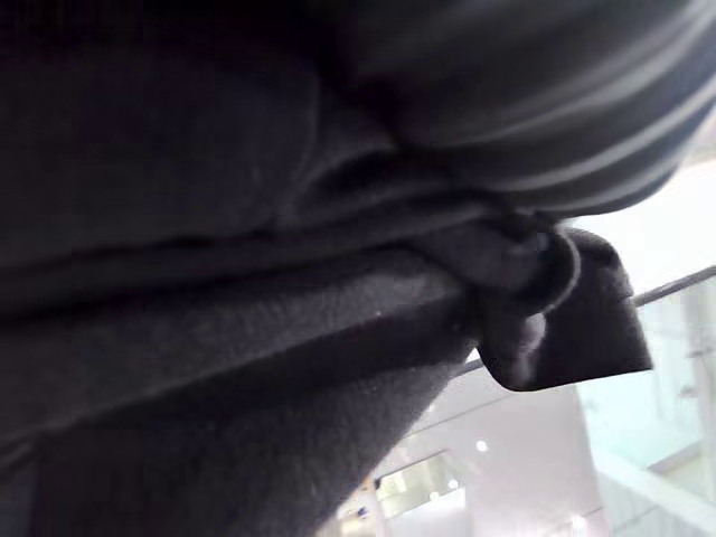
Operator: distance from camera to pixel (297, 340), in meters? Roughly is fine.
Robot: 0.07
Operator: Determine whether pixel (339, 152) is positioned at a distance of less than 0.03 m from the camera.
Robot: nope
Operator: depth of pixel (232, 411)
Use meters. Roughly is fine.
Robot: 0.06
